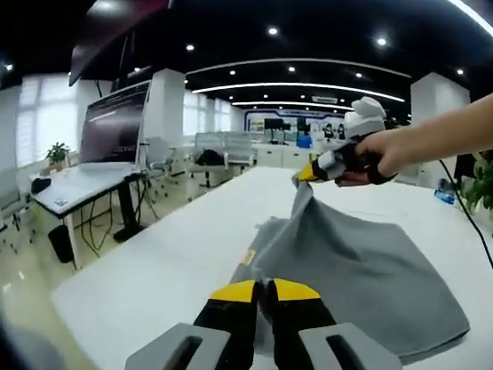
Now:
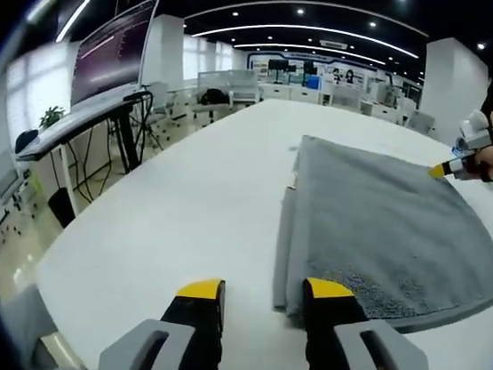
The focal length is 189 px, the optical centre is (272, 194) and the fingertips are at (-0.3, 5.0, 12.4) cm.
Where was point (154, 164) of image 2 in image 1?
[152, 233]
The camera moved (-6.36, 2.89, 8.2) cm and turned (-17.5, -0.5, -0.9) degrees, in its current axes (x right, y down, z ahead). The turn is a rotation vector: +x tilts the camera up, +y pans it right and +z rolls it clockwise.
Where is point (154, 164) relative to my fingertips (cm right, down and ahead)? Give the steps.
Same point in image 1: (152, 233)
Lens distortion: too large to triangulate
Depth by eye: about 26.9 cm
Right of the camera: about -19.8 cm
Down from the camera: about -5.0 cm
From the fingertips = (right, down, depth) - fingertips = (-19.8, -5.0, 26.9) - (-0.3, 5.0, 12.4) = (-19.5, -10.0, 14.5) cm
Would the fingertips close on that exact spot? no
